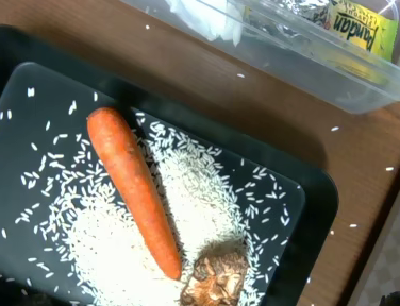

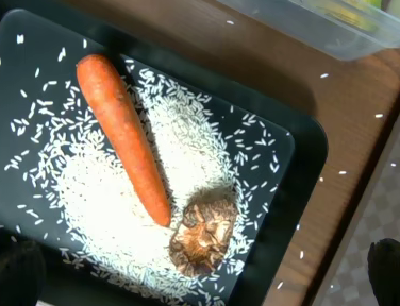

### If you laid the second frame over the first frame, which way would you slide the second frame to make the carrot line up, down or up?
down

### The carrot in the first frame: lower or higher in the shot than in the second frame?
lower

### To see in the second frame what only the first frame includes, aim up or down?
up

